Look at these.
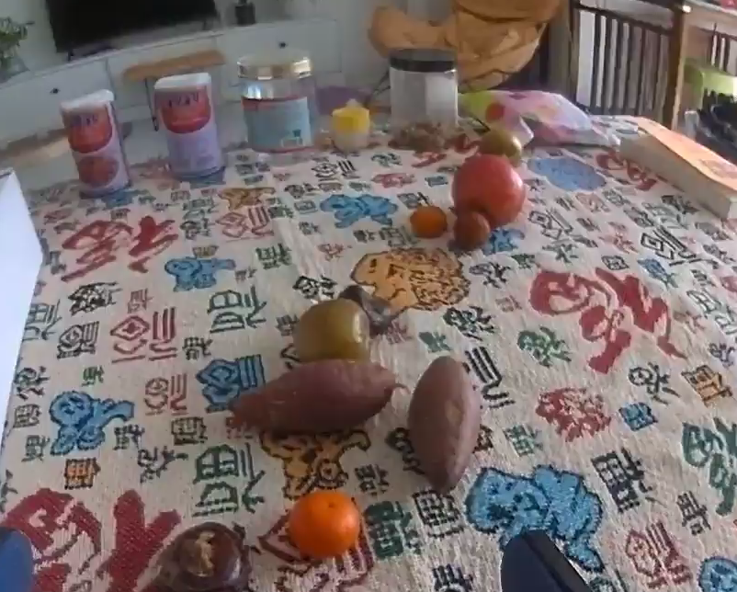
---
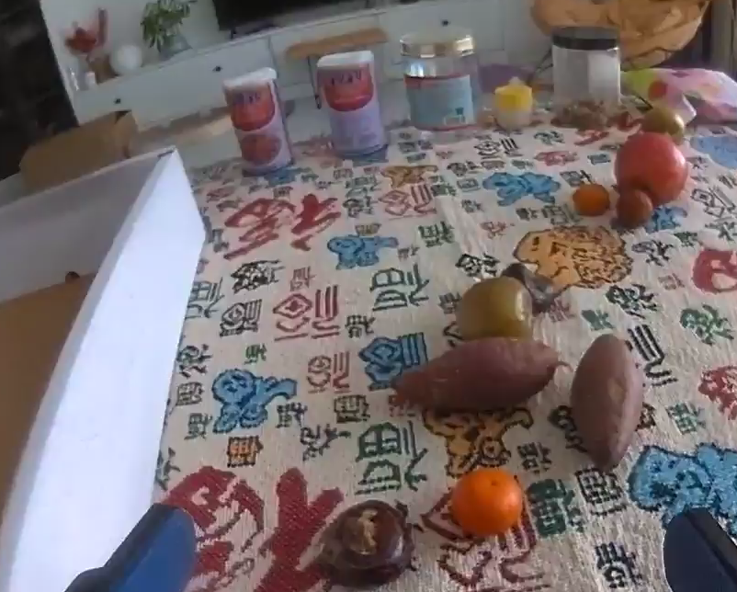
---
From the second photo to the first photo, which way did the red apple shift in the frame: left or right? left
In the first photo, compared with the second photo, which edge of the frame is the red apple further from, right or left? right
